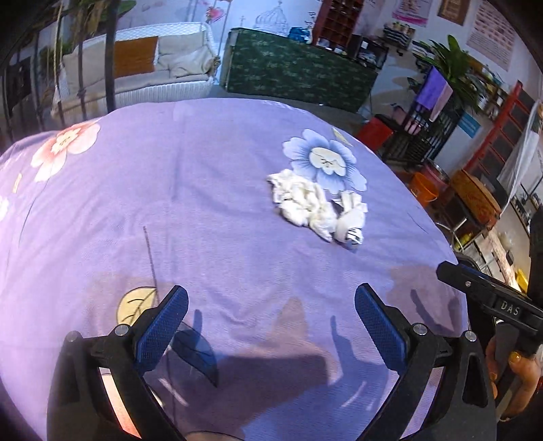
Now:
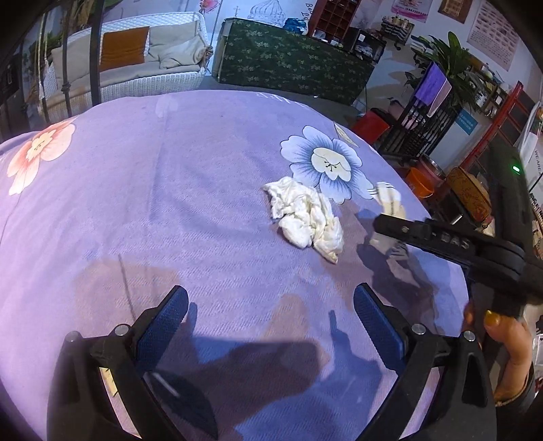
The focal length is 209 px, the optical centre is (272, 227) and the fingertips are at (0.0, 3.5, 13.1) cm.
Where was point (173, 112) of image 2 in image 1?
[188, 117]
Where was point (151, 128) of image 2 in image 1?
[169, 129]
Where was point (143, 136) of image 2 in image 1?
[162, 136]
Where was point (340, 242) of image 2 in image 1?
[332, 222]
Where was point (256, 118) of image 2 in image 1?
[261, 123]
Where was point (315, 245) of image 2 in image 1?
[311, 225]
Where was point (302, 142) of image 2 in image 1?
[301, 143]
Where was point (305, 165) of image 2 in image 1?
[304, 161]
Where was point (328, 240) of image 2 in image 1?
[321, 220]
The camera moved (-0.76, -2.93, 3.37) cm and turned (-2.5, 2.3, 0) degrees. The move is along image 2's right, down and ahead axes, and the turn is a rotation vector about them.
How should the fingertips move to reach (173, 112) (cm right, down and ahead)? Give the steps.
Same point in image 1: (188, 117)
Lens distortion: too large to triangulate
Depth by eye: about 23.4 cm
Right of the camera: about -13.8 cm
Down from the camera: about -16.0 cm
Offset = (right, down, depth) - fingertips = (-13.8, -16.0, 23.4) - (0.0, 3.5, 13.1) = (-13.8, -19.5, 10.3) cm
Between the fingers? no
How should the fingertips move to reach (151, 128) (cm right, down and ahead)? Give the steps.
Same point in image 1: (169, 129)
Lens distortion: too large to triangulate
Depth by eye: about 21.1 cm
Right of the camera: about -15.5 cm
Down from the camera: about -12.8 cm
Offset = (right, down, depth) - fingertips = (-15.5, -12.8, 21.1) - (0.0, 3.5, 13.1) = (-15.5, -16.3, 8.0) cm
Between the fingers? no
